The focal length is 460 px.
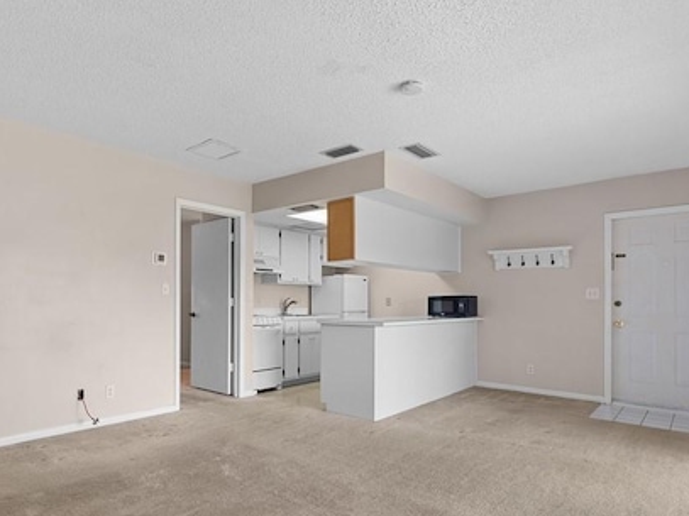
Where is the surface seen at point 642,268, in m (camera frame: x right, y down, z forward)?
(3.23, 0.14, 5.48)

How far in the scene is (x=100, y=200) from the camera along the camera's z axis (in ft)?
13.3

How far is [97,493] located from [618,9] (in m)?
3.78

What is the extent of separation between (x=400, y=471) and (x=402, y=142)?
2739 millimetres

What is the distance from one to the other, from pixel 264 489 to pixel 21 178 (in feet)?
10.1

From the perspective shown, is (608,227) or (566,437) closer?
(566,437)

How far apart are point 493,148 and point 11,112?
13.3ft

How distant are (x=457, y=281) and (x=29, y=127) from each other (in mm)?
5411

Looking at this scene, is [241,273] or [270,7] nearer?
[270,7]

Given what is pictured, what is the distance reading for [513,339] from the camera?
244 inches

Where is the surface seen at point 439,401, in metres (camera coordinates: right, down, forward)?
(1.06, 1.67, 5.33)

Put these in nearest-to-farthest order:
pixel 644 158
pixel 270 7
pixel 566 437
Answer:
1. pixel 270 7
2. pixel 566 437
3. pixel 644 158

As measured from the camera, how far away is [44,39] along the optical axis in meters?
2.46

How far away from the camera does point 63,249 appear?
3.73 m

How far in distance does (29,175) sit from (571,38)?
3.89 m

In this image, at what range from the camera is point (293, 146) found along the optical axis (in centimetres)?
429

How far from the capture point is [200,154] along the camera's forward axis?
4.43 meters

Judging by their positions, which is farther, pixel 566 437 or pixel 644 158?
pixel 644 158

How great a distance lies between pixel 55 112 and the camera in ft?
11.1

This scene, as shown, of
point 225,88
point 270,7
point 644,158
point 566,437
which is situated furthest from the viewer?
point 644,158

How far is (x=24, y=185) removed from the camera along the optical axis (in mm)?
3534

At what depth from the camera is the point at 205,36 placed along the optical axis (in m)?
2.50

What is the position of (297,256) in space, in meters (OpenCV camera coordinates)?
(-0.71, -0.01, 6.65)
